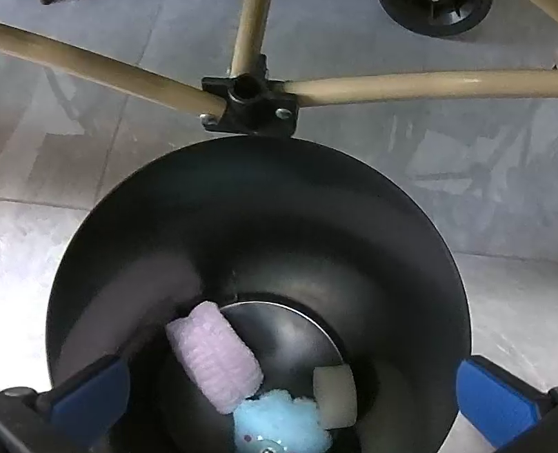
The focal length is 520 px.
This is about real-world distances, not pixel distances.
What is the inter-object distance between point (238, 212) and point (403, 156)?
35.1cm

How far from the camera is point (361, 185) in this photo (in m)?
0.297

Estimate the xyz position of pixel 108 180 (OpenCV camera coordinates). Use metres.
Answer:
(-0.203, -0.054, 0.590)

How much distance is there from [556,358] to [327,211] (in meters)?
0.388

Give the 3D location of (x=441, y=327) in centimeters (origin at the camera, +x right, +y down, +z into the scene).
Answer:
(9.0, 5.6, 27.3)

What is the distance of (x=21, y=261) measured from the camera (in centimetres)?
54.2

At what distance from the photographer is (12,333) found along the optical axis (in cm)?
50.6

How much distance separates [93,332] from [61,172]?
0.370 metres

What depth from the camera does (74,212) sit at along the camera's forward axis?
571 mm

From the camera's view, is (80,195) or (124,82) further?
(80,195)

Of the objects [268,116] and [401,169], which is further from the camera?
[401,169]

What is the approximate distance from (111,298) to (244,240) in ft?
0.334

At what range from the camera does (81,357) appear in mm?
264

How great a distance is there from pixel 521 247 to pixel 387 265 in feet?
1.151

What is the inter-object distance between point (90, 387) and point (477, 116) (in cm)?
66.5

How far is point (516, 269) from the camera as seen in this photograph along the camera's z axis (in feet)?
1.868

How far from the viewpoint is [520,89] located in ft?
0.714

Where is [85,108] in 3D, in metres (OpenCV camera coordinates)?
(-0.256, -0.155, 0.635)

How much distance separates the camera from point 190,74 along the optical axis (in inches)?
26.15

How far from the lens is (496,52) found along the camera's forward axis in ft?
2.361

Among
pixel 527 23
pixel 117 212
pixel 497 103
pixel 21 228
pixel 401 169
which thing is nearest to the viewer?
pixel 117 212

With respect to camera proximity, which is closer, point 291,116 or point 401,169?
point 291,116

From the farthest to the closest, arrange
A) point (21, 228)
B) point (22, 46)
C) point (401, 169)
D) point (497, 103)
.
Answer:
point (497, 103)
point (401, 169)
point (21, 228)
point (22, 46)
